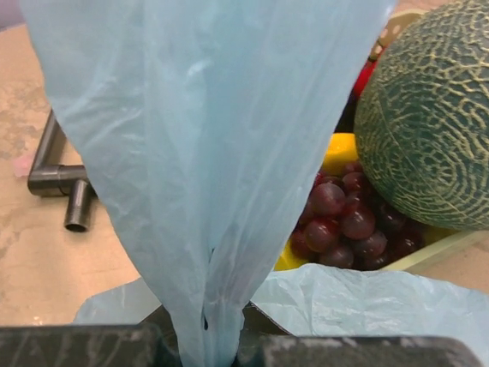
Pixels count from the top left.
Which would be the incorrect pick if the instruction was 'take the one on the right in this view', the red fruit located at (x=322, y=231) or the netted melon? the red fruit
To keep clear of the red fruit located at (x=322, y=231), which way should the gripper head, right or left, from the camera's view? left
With only the camera's flash lighting them and equally reflective surfaces, which should I tell someone will look dimmer, the red fruit located at (x=322, y=231) or the netted melon? the red fruit
Nudging the netted melon sideways with fingers on its left side in the camera's view: away from the gripper or toward the gripper? away from the gripper
Suppose a radar at the camera lens pinged once. Would the echo off the red fruit located at (x=322, y=231) arrive after the echo off the netted melon? yes
Which of the netted melon or the red fruit located at (x=322, y=231) sits with a smaller gap to the image's lower border? the red fruit
